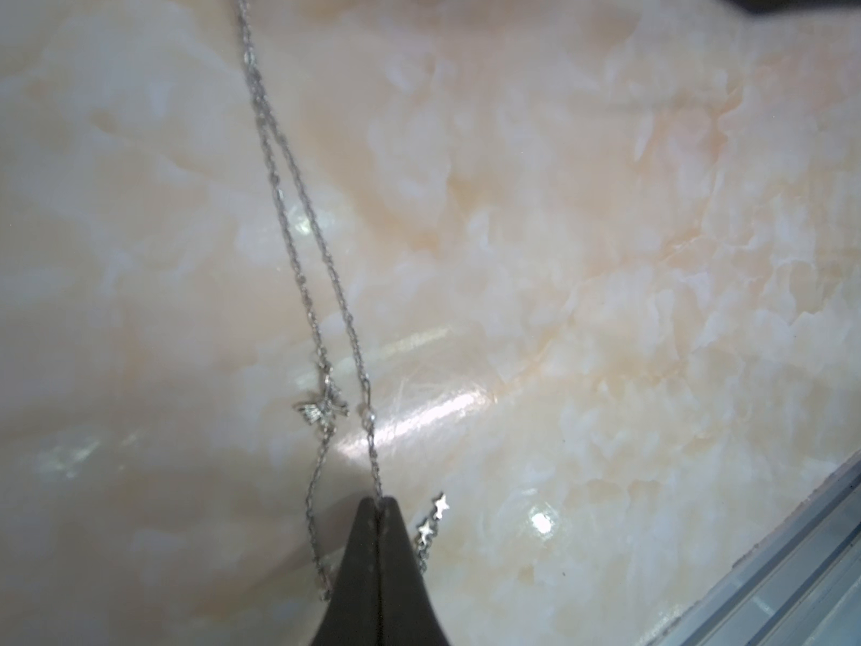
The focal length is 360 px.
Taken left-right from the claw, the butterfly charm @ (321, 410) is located 0.6in to the left.
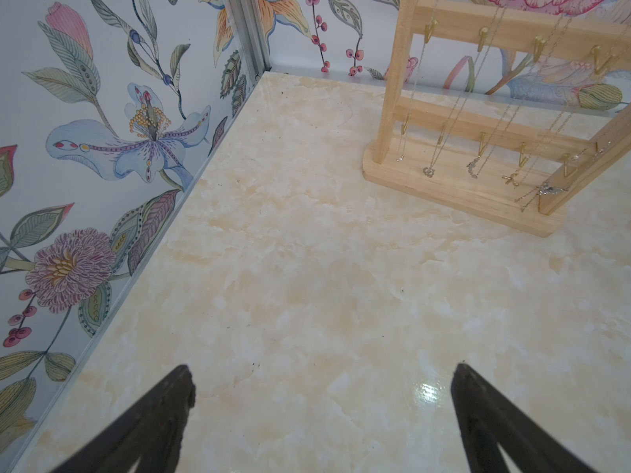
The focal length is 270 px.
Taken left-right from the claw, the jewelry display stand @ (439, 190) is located 6.1in to the right.
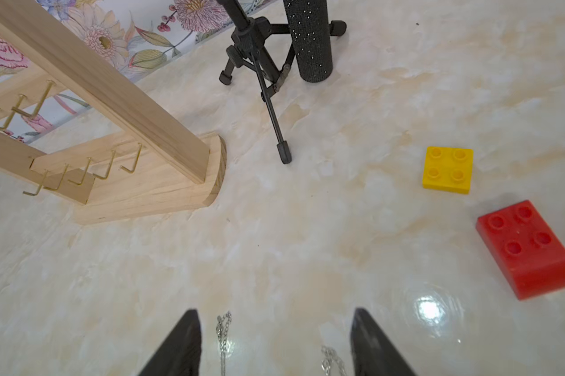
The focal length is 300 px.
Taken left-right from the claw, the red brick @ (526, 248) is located 6.1in to the right.
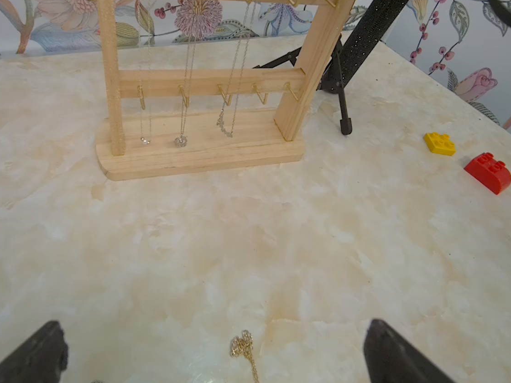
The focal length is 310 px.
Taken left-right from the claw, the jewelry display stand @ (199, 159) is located 0.8in to the left.
